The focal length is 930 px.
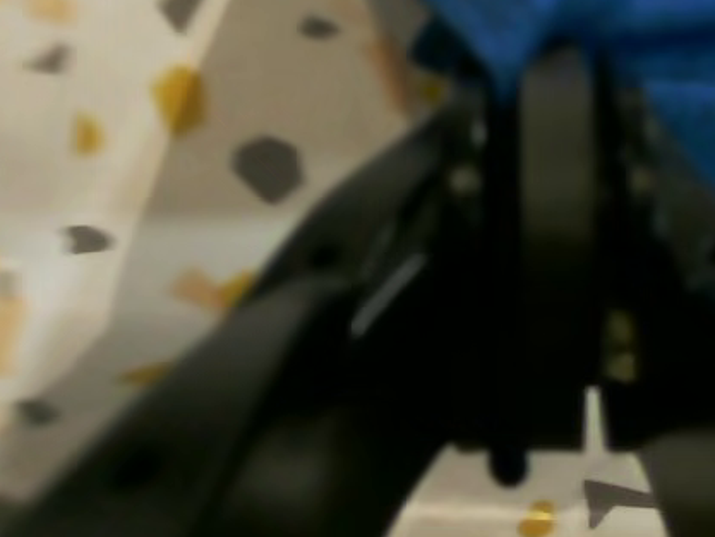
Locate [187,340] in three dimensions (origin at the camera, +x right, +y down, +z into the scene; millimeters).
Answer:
(-34, 14, 209)

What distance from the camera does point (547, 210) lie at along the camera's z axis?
0.099m

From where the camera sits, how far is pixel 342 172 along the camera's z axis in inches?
8.39

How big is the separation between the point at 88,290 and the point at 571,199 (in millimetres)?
133

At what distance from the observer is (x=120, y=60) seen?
0.683 feet

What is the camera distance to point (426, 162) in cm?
10.1

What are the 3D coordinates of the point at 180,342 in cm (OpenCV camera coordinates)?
(-3.5, 1.5, 20.9)

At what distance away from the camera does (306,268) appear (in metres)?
0.090

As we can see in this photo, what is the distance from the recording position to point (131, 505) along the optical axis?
66mm

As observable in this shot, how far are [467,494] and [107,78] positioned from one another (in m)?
0.118

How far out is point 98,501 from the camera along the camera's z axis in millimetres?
67

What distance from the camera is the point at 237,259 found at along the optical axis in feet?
0.695

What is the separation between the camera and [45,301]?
20.6 cm

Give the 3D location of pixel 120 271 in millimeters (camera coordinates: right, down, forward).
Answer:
(-48, 0, 209)
